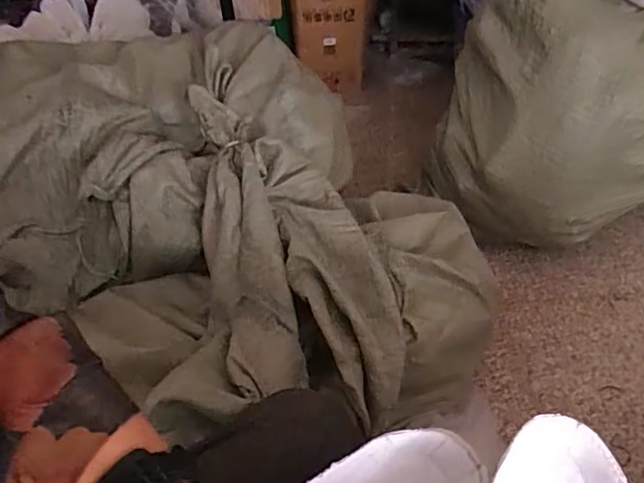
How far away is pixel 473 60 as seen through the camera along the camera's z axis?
1.149 meters

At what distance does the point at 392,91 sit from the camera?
162.0 centimetres

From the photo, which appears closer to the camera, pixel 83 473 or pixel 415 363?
pixel 83 473

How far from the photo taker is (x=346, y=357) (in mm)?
754

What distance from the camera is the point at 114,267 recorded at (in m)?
0.936

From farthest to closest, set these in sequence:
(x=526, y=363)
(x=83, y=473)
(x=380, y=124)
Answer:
(x=380, y=124)
(x=526, y=363)
(x=83, y=473)

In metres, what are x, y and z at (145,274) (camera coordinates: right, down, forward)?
(-0.288, 0.058, 0.955)

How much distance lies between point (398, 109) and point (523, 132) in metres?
0.576

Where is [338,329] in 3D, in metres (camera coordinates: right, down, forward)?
(0.027, 0.126, 0.779)

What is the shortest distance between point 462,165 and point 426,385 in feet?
1.744

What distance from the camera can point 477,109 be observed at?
1.159 meters

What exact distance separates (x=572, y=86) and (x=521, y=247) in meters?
0.386

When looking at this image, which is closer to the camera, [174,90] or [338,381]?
[338,381]

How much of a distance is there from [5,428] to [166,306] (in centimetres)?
65.5

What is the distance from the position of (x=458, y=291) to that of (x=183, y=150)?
0.519 meters

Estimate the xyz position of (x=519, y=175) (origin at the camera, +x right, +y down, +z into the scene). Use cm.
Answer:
(39.9, -13.1, 109.3)

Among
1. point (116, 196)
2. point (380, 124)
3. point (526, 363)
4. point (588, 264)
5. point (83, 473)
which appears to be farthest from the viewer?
point (380, 124)

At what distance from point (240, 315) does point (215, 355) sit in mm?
75

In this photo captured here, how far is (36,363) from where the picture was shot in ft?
0.969

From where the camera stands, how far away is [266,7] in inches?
67.01

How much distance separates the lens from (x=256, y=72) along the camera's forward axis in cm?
98.4

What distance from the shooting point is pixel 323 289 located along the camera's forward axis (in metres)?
0.805

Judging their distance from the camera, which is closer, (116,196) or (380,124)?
(116,196)
